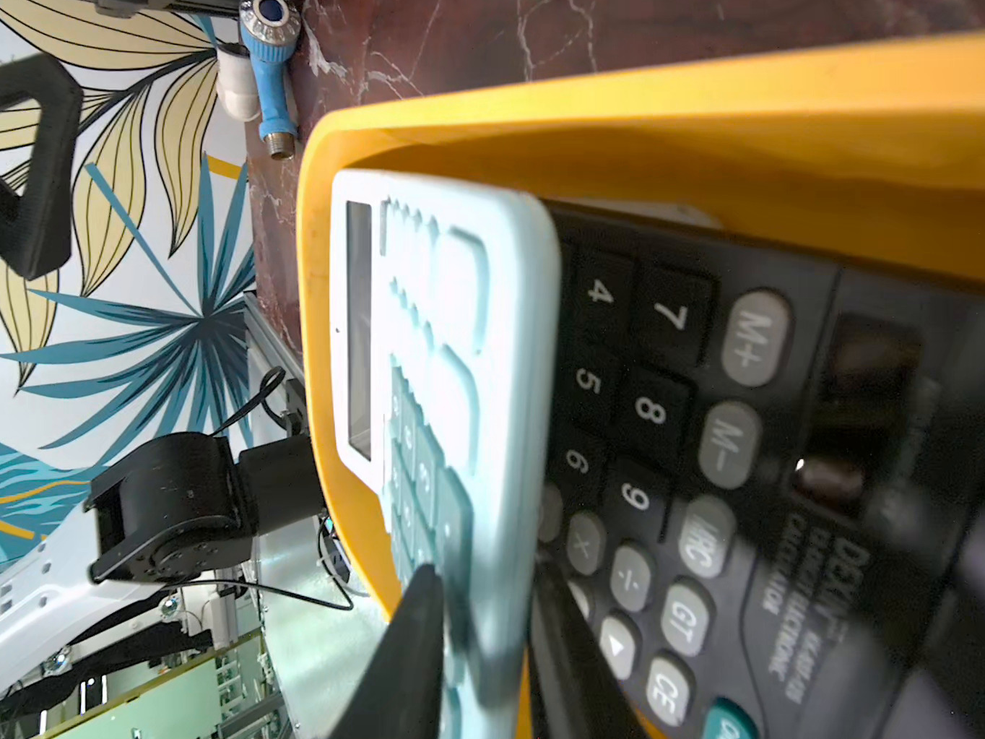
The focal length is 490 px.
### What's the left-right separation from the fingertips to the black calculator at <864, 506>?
6.5 centimetres right

